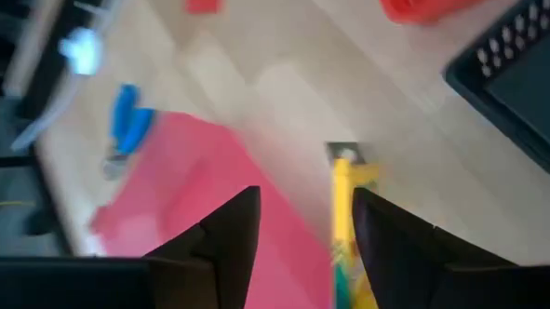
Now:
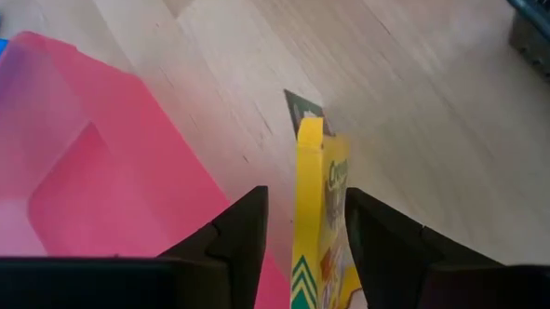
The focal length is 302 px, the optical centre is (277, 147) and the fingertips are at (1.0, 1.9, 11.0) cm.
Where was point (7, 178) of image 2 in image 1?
[146, 201]
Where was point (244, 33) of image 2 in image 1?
[297, 95]
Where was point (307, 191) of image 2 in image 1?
[340, 201]
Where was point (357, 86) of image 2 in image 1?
[380, 127]
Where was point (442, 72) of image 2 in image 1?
[439, 115]
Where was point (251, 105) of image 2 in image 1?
[306, 145]
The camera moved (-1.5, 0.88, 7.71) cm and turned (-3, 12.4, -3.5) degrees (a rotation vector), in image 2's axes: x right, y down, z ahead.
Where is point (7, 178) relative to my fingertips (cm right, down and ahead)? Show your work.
Same point in image 1: (146, 201)
Lens distortion: small
Corrected for the turn = (146, 201) rotated by (3, -12.4, 3.5) degrees = (57, 180)
Shift in x = 57 - 7 = 50 px
Pixels from centre = 57 - 277 = -220 px
Depth = (focal length × move right - pixels from centre × move ahead) / shift = (302 × (-1.5) - (-220) × 7.71) / 50 = (-453 - (-1696.2)) / 50 = 1243.2 / 50 = 24.9 cm
Right of the camera ≈ -22.5 cm
Down from the camera ≈ 2.6 cm
Offset = (right, down, depth) - fingertips = (-22.5, 2.6, 24.9) - (1.0, 1.9, 11.0) = (-23.5, 0.7, 13.9) cm
Between the fingers? no
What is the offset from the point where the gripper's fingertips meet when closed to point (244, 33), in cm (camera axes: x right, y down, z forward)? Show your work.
Same point in image 1: (297, 95)
Lens distortion: small
Corrected for the turn = (297, 95) rotated by (3, -12.4, 3.5) degrees = (235, 77)
Shift in y = 77 - 33 = 44 px
Pixels from centre = 77 - 147 = -70 px
Depth = (focal length × move down - pixels from centre × move ahead) / shift = (302 × 0.88 - (-70) × 7.71) / 44 = (265.76 - (-539.7)) / 44 = 805.46 / 44 = 18.3 cm
Right of the camera = (x - centre x) × depth / focal length = (244 - 277) × 18.3 / 302 = -2.0 cm
Down from the camera = (y - centre y) × depth / focal length = (33 - 147) × 18.3 / 302 = -6.9 cm
Offset = (right, down, depth) - fingertips = (-2.0, -6.9, 18.3) - (1.0, 1.9, 11.0) = (-3.0, -8.8, 7.3) cm
Between the fingers? no
